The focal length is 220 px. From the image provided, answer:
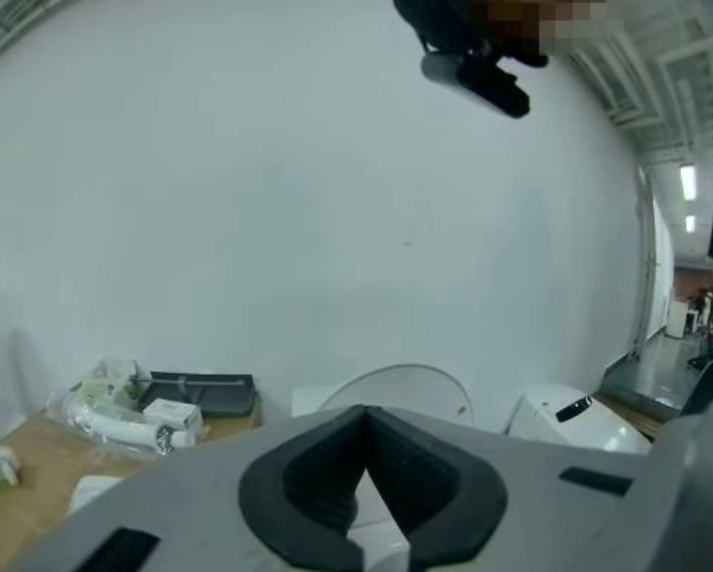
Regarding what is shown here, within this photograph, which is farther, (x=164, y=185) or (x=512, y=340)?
(x=512, y=340)

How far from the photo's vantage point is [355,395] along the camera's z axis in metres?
0.33

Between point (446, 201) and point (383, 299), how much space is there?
1.077 feet

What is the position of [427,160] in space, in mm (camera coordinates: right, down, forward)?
(194, -350, 555)

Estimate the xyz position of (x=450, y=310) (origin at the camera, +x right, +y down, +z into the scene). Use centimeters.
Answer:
(27.3, 7.0, 60.6)

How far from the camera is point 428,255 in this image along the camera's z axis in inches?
22.76

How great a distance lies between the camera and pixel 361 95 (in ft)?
1.65

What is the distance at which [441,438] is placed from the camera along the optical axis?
0.228ft

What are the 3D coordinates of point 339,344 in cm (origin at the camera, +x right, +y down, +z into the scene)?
(-4.3, 14.8, 54.2)

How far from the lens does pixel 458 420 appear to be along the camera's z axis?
1.210 ft

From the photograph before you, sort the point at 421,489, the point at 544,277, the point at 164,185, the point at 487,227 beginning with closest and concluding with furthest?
the point at 421,489
the point at 164,185
the point at 487,227
the point at 544,277

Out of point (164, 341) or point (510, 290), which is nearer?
point (164, 341)

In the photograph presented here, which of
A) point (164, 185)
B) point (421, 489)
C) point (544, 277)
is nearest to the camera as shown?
point (421, 489)

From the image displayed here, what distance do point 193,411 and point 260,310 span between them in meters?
0.27

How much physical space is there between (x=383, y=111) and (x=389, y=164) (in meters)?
0.16

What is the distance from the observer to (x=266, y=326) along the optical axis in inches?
19.75

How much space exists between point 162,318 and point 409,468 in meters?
0.62

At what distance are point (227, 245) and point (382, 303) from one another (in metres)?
0.40

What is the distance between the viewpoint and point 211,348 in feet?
1.55

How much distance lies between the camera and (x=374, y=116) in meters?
0.52

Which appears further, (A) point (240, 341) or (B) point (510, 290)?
(B) point (510, 290)

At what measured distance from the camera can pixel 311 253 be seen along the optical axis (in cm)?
51.4

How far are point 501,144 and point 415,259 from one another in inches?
21.25
